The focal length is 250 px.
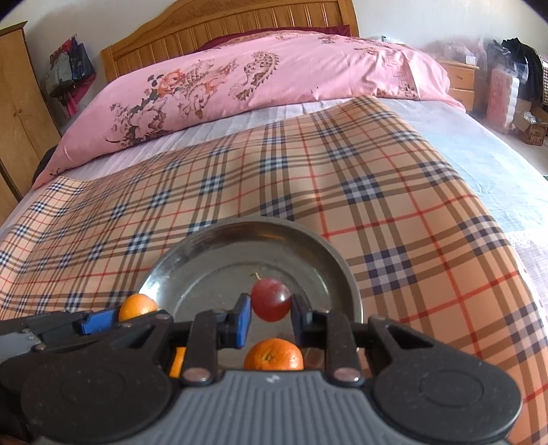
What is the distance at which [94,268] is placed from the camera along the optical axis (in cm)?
31.1

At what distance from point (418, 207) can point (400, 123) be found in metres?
0.20

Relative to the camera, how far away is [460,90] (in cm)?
124.5

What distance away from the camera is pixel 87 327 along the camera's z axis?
0.15 meters

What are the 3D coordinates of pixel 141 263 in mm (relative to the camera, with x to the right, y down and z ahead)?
(-169, 28, 297)

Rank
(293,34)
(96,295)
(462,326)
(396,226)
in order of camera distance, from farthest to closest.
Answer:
1. (293,34)
2. (96,295)
3. (396,226)
4. (462,326)

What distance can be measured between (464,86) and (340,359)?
2143mm

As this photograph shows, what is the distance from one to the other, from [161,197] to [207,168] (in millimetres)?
92

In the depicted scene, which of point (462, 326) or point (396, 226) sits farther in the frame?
point (396, 226)

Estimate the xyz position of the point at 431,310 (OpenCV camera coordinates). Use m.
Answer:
(0.124, 0.055, 0.167)

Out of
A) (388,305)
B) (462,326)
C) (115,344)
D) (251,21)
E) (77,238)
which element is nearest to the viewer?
(115,344)

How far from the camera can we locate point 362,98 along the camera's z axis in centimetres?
47.3

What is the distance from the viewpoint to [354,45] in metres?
0.72

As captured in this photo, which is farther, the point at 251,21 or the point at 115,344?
the point at 251,21

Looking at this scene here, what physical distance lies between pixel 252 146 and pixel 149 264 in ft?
0.83

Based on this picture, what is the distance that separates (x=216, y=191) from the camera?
0.36 metres

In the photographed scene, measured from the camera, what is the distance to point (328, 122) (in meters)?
0.45

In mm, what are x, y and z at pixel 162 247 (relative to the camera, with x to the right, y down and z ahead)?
(-141, 9, 307)

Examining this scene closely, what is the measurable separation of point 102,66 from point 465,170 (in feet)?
8.13

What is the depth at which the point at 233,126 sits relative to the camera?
0.61 meters

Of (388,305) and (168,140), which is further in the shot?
(168,140)

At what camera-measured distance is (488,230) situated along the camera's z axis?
17.3 cm

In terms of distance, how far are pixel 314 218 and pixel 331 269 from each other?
0.228ft
